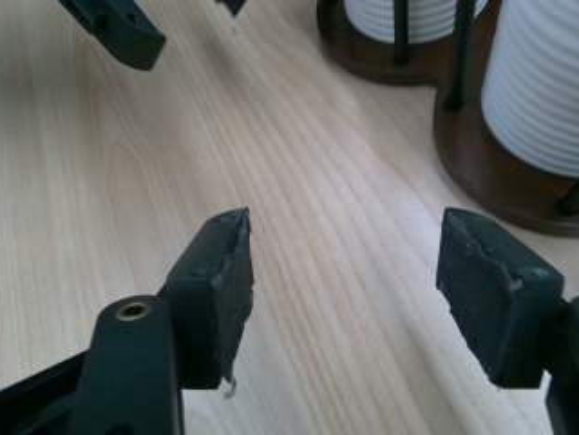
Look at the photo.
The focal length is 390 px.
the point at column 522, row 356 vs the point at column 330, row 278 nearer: point at column 522, row 356
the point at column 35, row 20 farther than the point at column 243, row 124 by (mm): 105
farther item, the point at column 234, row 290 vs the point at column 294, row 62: point at column 294, row 62
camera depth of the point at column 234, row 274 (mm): 81
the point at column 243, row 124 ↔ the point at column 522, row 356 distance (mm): 179
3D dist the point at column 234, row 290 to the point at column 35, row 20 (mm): 351
